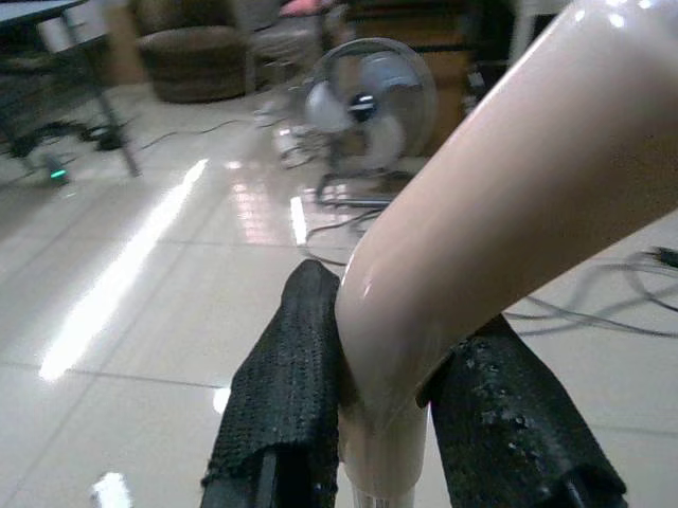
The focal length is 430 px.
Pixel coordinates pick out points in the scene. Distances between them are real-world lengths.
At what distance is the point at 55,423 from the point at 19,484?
0.118 metres

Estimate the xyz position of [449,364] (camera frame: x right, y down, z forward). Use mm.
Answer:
(17, 18, 68)

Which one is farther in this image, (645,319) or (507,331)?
(645,319)

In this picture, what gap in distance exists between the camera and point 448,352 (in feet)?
0.225

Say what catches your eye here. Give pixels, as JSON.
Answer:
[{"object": "curved beige handle", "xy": [477, 211]}, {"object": "fan", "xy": [367, 111]}]

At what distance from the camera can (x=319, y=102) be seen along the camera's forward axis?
1.364m

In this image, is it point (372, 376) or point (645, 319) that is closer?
point (372, 376)

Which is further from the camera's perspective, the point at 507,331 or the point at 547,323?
the point at 547,323

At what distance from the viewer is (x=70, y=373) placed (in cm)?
101.7

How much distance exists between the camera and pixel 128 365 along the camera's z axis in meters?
1.020

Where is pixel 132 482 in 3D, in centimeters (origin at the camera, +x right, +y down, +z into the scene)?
(-39.4, 44.5, 81.6)

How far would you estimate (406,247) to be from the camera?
2.46 inches

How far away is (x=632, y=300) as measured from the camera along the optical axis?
1050mm

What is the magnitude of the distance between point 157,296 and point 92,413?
34.4 cm

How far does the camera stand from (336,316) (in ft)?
0.223

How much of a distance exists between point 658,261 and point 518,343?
1352 mm

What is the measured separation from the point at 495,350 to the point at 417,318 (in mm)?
13

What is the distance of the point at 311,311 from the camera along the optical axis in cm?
6.7
